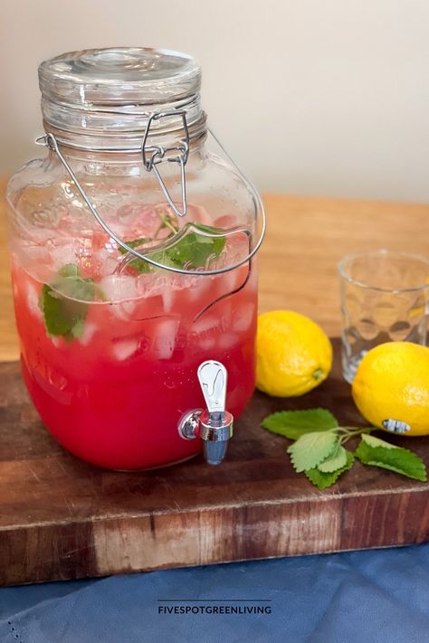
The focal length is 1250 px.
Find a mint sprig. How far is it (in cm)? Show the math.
Position in the image: (331, 450)
Edges: (262, 425), (425, 470)
Span in pixels = √((425 - 262)² + (470 - 425)²) = 169 px
Physical span ≈ 11.3 cm
Distance from the camera = focal length × physical span / span in pixels = 1250 × 11.3 / 169 = 83.6 cm
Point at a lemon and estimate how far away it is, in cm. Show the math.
Position in the image: (290, 354)
Edges: (284, 310), (296, 394)
Span in pixels = √((296 - 284)² + (394 - 310)²) = 85 px
Physical span ≈ 6.1 cm
Distance from the camera = focal length × physical span / span in pixels = 1250 × 6.1 / 85 = 89.7 cm
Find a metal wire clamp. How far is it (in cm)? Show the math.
Position in the image: (161, 156)
Edges: (161, 112), (177, 215)
Span in pixels = √((177 - 161)² + (215 - 112)²) = 104 px
Physical span ≈ 6.4 cm
Distance from the camera = focal length × physical span / span in pixels = 1250 × 6.4 / 104 = 76.9 cm
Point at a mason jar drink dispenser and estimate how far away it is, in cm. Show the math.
Position in the image: (134, 265)
Edges: (116, 52), (148, 464)
Span in pixels = √((148 - 116)² + (464 - 52)²) = 413 px
Physical span ≈ 25.7 cm
Distance from the camera = focal length × physical span / span in pixels = 1250 × 25.7 / 413 = 77.8 cm
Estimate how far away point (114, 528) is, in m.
0.788
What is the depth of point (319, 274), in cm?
109.5
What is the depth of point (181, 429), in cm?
80.2
